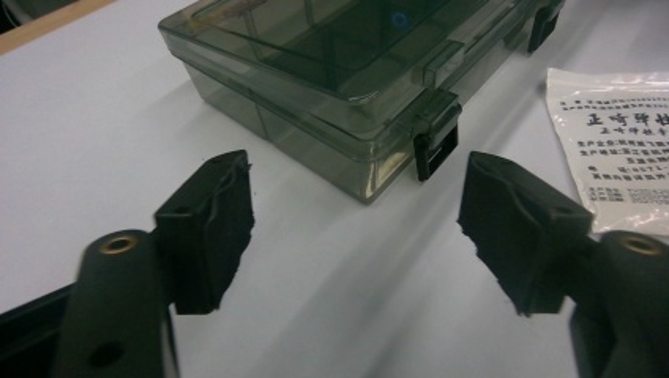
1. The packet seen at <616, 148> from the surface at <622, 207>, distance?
about 35 millimetres
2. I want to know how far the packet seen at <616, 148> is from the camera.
about 159 millimetres
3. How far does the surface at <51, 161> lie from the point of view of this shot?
about 187 millimetres
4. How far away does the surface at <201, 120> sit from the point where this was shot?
about 197 millimetres
